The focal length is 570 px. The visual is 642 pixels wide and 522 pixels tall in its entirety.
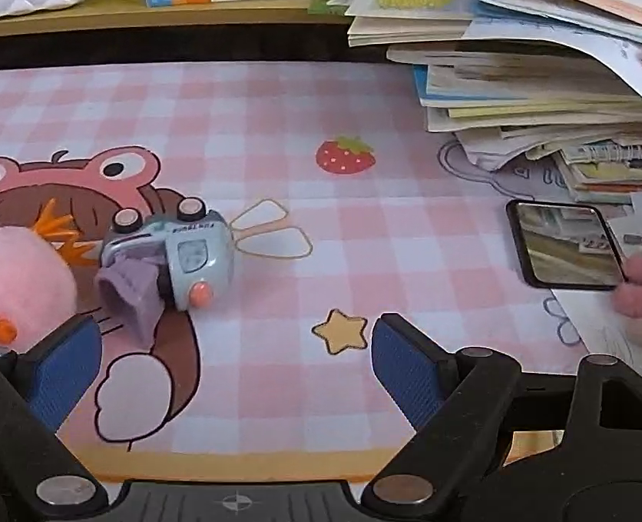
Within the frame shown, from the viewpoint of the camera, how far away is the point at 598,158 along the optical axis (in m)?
0.321

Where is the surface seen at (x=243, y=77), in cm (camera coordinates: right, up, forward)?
(-6.0, 14.5, 43.5)

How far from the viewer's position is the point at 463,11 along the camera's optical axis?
30.2 centimetres

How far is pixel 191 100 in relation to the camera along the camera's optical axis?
40.5 cm

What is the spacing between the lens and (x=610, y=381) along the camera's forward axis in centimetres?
8.4

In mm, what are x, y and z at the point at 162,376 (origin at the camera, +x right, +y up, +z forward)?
(-67, -51, 239)

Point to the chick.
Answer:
[4, 290]

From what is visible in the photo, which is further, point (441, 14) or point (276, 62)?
point (276, 62)

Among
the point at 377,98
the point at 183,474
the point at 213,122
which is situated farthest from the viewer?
the point at 377,98

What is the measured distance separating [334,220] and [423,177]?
0.235ft

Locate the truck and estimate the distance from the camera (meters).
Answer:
[173, 267], 0.239 meters

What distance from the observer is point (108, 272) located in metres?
0.233

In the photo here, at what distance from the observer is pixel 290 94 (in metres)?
0.418

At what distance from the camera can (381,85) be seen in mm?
433

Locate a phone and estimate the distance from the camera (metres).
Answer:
(564, 243), 0.308 metres

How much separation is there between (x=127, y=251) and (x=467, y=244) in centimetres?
17.8

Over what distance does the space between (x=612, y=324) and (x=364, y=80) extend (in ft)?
0.884

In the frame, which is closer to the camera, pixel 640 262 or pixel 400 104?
pixel 640 262

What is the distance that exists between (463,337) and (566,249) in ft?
0.300

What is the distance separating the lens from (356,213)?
0.324 metres
